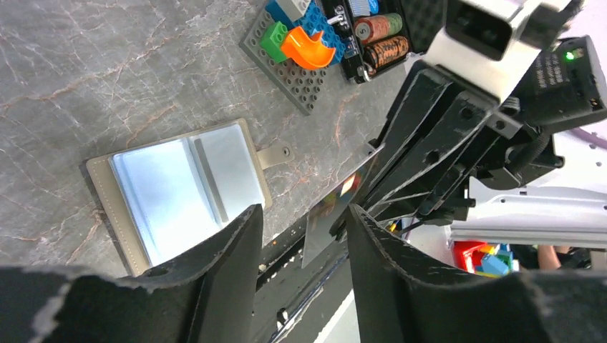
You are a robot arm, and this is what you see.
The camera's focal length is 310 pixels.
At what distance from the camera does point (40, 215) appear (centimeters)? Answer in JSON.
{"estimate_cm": 20.7}

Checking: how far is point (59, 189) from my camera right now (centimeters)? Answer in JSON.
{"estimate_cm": 21.6}

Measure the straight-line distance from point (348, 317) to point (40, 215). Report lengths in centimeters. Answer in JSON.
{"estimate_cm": 38.9}

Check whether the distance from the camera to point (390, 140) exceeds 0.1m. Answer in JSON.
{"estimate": true}

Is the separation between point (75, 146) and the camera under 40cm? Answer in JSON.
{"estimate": true}

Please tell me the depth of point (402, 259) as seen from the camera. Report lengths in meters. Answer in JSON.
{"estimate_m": 0.083}

